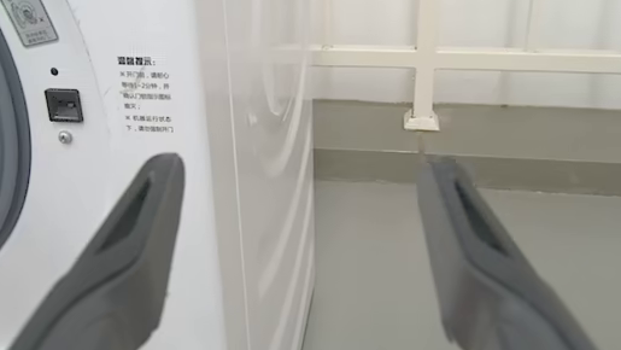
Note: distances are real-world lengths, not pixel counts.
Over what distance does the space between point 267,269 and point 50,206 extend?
195 millimetres

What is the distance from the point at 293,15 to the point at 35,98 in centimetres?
27.6

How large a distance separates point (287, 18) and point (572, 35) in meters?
0.832

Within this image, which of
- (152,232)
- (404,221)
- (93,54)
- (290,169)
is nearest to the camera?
(152,232)

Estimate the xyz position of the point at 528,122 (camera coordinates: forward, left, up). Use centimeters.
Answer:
(122.7, -44.3, 10.9)

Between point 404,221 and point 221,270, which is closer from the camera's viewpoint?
point 221,270

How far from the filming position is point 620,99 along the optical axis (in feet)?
4.105

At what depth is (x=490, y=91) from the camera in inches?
49.64

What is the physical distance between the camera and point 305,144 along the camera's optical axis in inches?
27.35

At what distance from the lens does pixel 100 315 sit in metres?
0.071

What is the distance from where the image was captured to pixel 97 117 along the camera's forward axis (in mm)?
352

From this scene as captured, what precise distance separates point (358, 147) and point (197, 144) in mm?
793

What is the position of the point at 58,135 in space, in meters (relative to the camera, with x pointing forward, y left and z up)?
(0.364, 0.161, 0.024)

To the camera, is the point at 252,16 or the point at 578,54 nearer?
the point at 252,16

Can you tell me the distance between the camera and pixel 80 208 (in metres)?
0.388

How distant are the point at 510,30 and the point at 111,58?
3.311 ft

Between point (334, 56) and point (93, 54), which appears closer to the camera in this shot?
point (93, 54)

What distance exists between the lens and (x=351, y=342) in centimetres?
80.0

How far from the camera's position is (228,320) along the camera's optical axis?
40.4cm

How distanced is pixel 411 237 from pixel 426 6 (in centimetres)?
40.6

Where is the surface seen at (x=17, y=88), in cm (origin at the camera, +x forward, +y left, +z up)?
(35.4, 18.5, 5.3)

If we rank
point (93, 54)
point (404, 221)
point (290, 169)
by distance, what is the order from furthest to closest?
point (404, 221), point (290, 169), point (93, 54)

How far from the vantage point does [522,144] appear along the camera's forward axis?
1.155 meters
